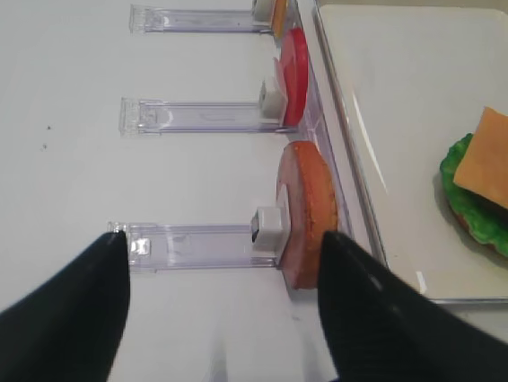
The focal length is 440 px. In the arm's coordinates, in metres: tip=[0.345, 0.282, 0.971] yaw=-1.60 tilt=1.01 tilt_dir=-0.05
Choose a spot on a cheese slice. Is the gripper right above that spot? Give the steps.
Cheese slice: pixel (481, 174)
Going straight down, the gripper lands at: (215, 377)
Offset right in the image ≈ 0.197 m
Offset up in the image ≈ 0.126 m
Image right, in the arm's axes = (cos(yaw), sin(yaw)) = (cos(-1.60), sin(-1.60)) = (-0.029, -1.000)
Image up, in the arm's axes = (-sin(yaw), cos(yaw)) = (1.000, -0.029)
Move = offset right × image right + offset up × image up = 0.197 × (-0.029, -1.000) + 0.126 × (1.000, -0.029) = (0.120, -0.201) m
Target = tip + move = (0.345, 0.282) + (0.120, -0.201) = (0.465, 0.081) m
Distance to move = √(0.120² + (-0.201)²) = 0.234 m
Lined up (within 0.02 m)? 0.234 ≥ 0.02, so no
